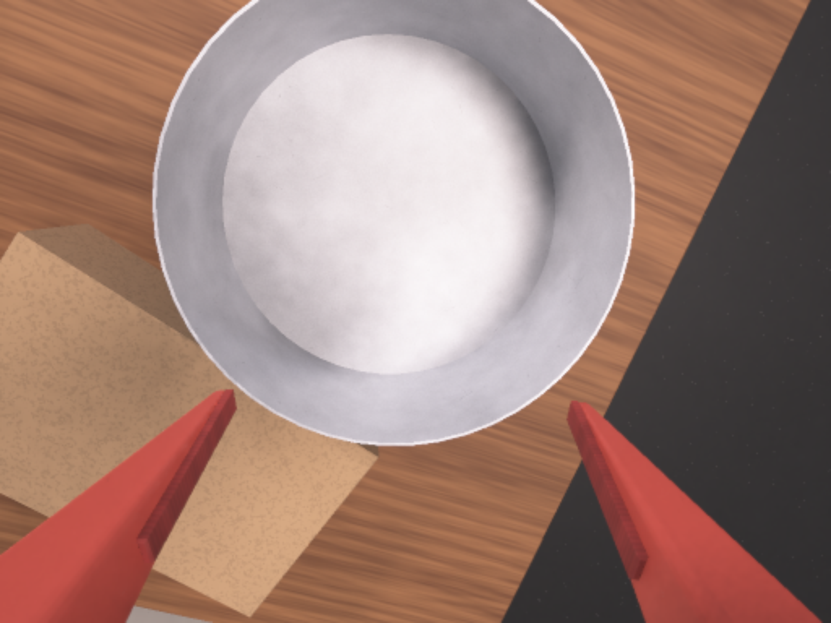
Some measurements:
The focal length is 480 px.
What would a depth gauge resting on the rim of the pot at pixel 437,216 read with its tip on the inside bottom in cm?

Approximately 8.0 cm

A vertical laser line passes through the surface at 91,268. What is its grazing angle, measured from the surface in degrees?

Approximately 1 degree

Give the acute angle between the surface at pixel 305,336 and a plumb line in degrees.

Approximately 89 degrees

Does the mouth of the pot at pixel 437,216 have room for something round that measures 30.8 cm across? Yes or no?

No

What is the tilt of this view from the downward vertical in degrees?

Approximately 15 degrees

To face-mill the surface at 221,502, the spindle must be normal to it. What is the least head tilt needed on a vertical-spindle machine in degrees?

Approximately 0 degrees

